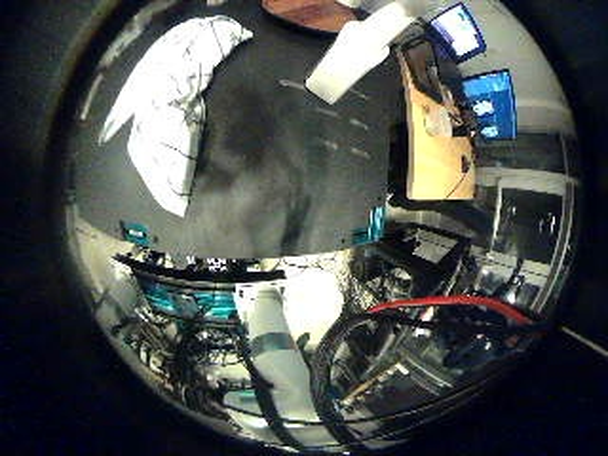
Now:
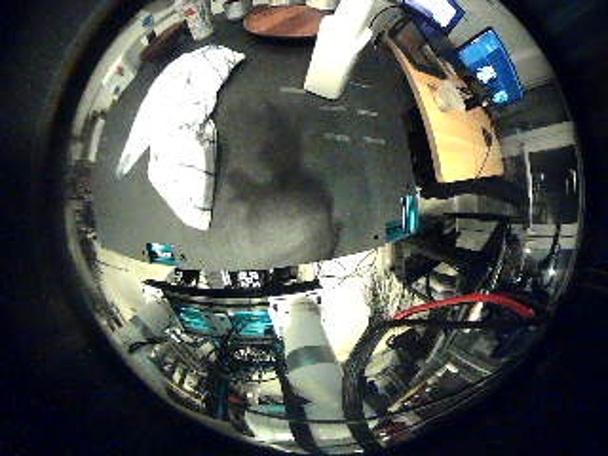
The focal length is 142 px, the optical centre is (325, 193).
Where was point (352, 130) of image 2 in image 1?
[340, 137]
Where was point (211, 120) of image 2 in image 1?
[202, 99]
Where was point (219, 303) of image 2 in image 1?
[186, 285]
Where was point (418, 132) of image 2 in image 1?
[400, 147]
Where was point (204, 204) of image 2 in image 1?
[182, 188]
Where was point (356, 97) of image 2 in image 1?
[352, 106]
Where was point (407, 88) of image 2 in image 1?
[402, 103]
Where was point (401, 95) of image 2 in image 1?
[394, 111]
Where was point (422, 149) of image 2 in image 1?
[400, 162]
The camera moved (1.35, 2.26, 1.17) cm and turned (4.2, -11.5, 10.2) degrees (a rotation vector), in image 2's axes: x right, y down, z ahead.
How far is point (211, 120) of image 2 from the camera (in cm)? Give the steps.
In image 1: (202, 99)
Lens distortion: too large to triangulate
Depth by eye: about 19.3 cm
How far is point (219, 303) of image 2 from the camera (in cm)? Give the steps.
In image 1: (186, 285)
Lens distortion: too large to triangulate
Depth by eye: about 24.0 cm
